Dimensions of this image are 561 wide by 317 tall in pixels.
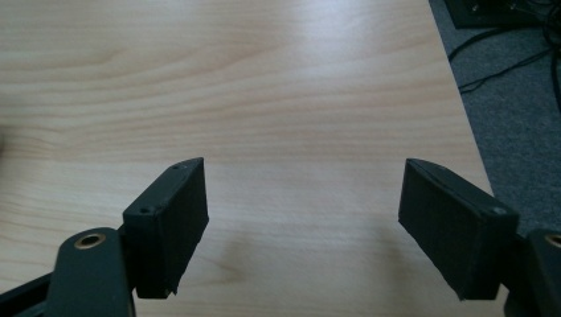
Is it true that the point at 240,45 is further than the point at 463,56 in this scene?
No

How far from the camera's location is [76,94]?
0.171 meters

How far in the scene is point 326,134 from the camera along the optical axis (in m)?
0.141

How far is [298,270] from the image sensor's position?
110 mm

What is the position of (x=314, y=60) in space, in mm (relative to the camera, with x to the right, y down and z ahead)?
(20, -58, 168)

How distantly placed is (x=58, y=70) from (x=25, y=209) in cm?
9.7

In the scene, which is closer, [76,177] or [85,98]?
[76,177]

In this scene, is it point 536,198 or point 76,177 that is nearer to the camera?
point 76,177

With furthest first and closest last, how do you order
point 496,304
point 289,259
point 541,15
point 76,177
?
point 541,15
point 76,177
point 289,259
point 496,304

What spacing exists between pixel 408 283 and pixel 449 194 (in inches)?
1.91

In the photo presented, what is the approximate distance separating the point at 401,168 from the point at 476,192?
5.7 cm

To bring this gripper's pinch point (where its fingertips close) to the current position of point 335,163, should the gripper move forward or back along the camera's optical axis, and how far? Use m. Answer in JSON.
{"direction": "forward", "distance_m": 0.020}

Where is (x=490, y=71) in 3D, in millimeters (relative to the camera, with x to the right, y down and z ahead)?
(808, -332, 1097)

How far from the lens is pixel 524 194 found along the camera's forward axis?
84.9 centimetres

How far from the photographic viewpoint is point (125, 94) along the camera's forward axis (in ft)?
0.548

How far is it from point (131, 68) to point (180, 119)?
5.9 centimetres

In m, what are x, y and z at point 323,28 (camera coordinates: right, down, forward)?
(0.028, -0.083, 0.182)

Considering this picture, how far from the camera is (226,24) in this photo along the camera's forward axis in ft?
0.632

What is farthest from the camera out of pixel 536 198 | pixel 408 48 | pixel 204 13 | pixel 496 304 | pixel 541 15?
pixel 541 15

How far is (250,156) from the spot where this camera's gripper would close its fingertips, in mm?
35

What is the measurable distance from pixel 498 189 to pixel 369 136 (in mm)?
961

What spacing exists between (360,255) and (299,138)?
2.38 inches

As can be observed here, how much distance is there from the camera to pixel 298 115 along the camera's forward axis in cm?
14.9

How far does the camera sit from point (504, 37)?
118.0 cm

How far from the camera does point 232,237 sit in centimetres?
11.9

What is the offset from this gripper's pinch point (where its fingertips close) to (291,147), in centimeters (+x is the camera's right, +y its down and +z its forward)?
(-0.3, -1.2, 2.7)

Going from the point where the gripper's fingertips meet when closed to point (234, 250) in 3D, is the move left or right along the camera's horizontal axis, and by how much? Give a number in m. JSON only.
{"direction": "left", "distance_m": 0.027}
